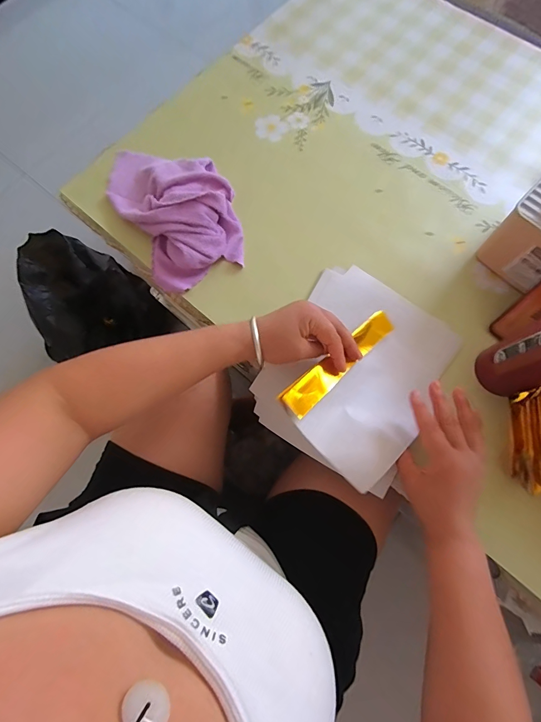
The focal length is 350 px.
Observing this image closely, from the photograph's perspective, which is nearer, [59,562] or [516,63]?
[59,562]

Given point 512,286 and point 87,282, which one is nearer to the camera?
point 512,286

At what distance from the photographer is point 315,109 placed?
60.8 centimetres

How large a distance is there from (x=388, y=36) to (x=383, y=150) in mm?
274

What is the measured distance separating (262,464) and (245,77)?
0.75 metres

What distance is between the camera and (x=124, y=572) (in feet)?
0.77

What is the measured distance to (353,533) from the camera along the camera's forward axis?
1.930 feet

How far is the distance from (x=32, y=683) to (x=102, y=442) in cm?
36.1

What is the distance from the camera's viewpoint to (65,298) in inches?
34.40

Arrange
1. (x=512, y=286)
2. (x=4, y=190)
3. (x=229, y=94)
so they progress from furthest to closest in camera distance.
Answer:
1. (x=4, y=190)
2. (x=229, y=94)
3. (x=512, y=286)

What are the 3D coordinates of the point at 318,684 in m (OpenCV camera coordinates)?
(0.036, 0.240, 0.260)

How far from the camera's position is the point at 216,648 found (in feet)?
0.77

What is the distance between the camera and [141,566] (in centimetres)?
24.6

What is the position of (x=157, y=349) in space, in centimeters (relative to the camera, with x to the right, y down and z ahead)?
(-11.8, -1.3, 36.7)

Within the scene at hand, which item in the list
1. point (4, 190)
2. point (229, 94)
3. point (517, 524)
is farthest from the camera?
point (4, 190)

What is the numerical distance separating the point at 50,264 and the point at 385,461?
3.030ft

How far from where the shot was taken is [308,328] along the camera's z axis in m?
0.39

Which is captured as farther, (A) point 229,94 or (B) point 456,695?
(A) point 229,94

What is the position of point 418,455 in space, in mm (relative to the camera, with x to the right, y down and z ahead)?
(163, 105, 387)

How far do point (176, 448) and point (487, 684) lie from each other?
38.1cm

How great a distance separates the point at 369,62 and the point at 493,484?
28.58 inches

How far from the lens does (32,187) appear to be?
128.8 centimetres

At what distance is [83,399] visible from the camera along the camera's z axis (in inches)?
13.05
